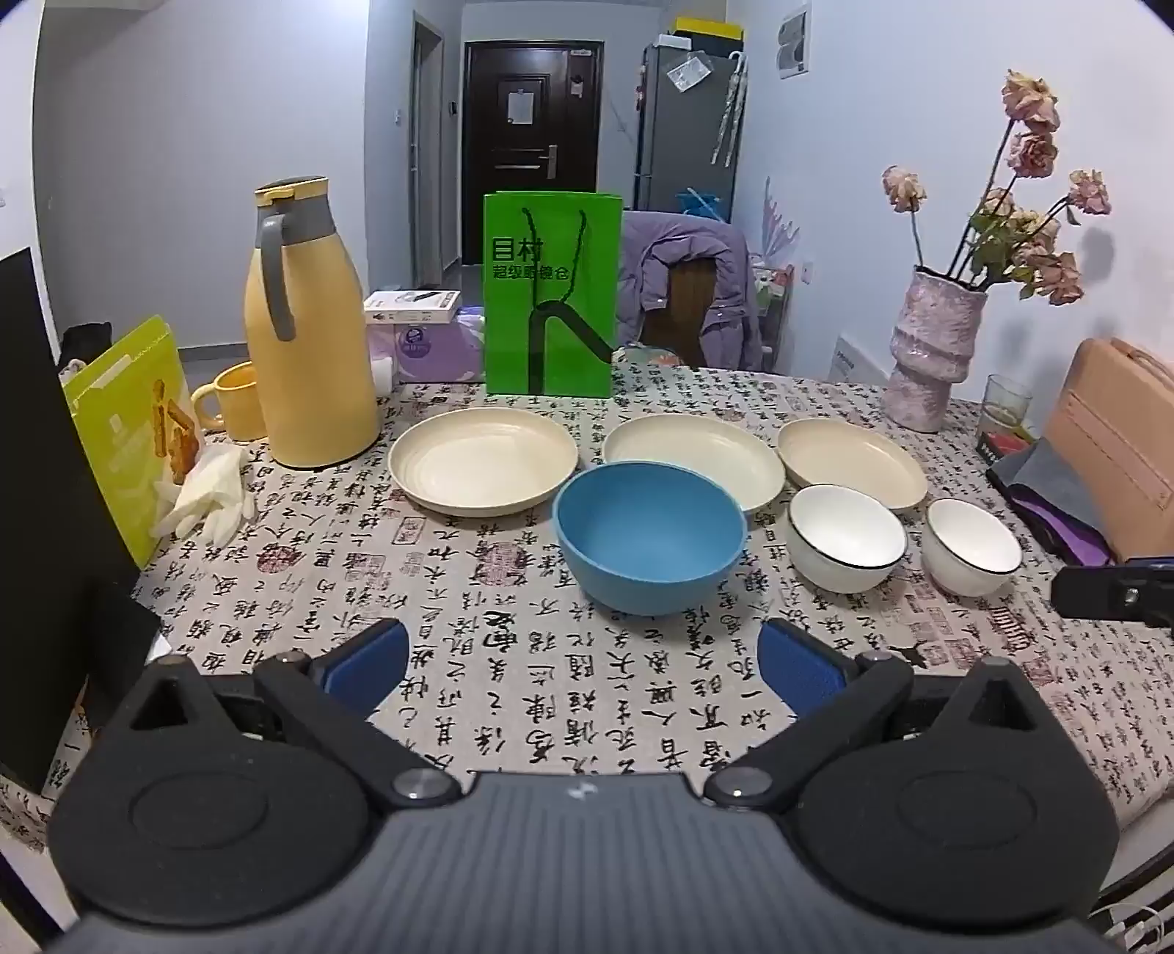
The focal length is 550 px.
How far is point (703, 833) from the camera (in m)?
0.050
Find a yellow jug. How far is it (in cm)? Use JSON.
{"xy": [303, 293], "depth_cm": 47.7}
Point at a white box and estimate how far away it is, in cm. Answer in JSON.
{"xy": [422, 306], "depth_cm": 70.1}
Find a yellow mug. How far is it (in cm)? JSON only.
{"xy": [234, 389], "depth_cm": 58.3}
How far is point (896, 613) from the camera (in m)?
0.437
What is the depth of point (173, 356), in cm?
49.2
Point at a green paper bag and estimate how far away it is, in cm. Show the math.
Location: (552, 263)
Opposite edges: (484, 291), (615, 295)
Size in pixels = √((615 - 484)² + (295 - 291)²) = 131 px
Real size ≈ 17.1 cm
Depth = focal length × real size / size in pixels = 550 × 17.1 / 131 = 71.8 cm
